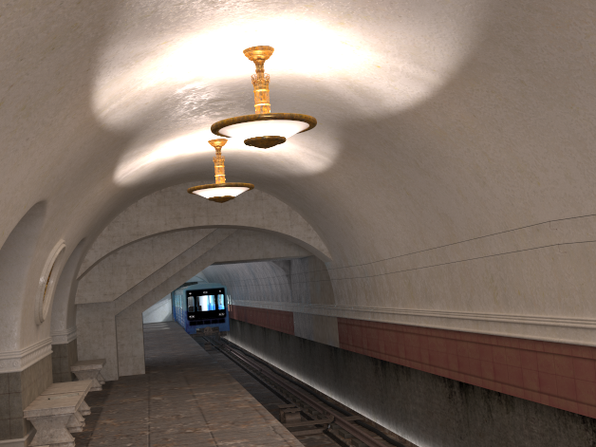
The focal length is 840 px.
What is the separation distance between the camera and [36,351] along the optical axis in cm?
1173

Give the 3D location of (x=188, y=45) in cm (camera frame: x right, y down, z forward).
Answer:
(-96, -156, 731)

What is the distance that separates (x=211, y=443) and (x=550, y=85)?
5746mm

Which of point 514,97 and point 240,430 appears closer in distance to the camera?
point 514,97

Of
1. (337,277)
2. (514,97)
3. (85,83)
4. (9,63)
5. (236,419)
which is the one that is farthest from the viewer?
(337,277)

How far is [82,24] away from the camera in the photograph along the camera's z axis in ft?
17.8

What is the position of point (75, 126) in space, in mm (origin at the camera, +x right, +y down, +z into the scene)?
(-2040, -889, 7717)

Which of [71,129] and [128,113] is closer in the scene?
[71,129]

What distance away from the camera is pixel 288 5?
6.78 meters

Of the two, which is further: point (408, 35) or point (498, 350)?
point (498, 350)

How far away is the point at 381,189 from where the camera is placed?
1206cm

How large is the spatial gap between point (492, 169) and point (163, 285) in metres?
12.2

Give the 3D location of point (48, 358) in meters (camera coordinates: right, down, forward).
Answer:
(-3.84, 2.07, 13.13)

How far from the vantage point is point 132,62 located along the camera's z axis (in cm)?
703

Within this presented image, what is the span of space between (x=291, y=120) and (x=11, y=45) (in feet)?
10.5

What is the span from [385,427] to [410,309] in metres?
3.36

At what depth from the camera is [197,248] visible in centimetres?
1891

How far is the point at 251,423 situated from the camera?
11088 mm

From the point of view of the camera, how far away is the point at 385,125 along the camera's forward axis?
385 inches

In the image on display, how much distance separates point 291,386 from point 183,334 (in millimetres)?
15123

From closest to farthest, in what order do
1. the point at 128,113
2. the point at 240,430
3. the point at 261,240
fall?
the point at 128,113
the point at 240,430
the point at 261,240

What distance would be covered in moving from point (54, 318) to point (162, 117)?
24.6ft

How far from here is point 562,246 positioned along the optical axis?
8.08 meters
